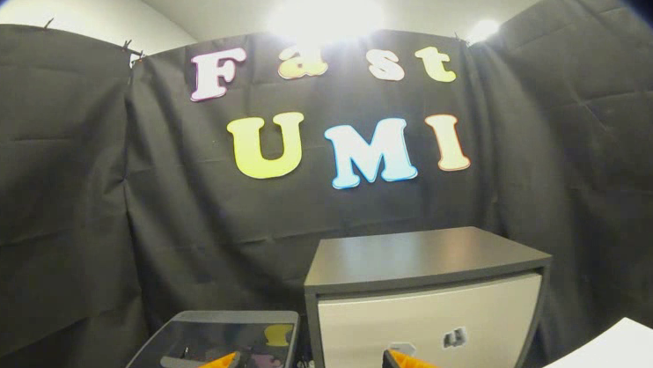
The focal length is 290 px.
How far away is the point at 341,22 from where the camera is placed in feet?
4.377

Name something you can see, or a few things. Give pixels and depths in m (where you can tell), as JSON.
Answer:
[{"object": "taller cabinet", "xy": [424, 349], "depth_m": 0.335}, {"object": "black cloth wall", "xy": [19, 234]}, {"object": "dark see-through lid", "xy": [223, 344]}]

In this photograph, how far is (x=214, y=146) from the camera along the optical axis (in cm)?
113.4

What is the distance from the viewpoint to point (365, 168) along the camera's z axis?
1175 millimetres

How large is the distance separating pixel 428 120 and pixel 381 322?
109.4cm

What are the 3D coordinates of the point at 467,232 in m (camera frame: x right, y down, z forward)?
(0.307, 0.109, 0.564)

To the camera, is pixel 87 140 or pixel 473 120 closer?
pixel 87 140

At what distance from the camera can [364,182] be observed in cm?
116.9

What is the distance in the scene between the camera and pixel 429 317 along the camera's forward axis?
0.332 metres

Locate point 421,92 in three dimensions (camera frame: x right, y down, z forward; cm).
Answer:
(43.9, -51.1, 124.5)

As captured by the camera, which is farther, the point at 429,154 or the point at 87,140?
the point at 429,154

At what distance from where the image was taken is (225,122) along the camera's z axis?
1.167 meters

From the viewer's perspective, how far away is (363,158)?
118.3 cm

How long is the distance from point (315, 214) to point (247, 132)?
0.489 meters

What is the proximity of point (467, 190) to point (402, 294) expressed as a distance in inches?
38.44

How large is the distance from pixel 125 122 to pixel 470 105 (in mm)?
1567

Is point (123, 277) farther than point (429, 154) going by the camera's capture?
No

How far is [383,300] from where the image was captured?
332mm
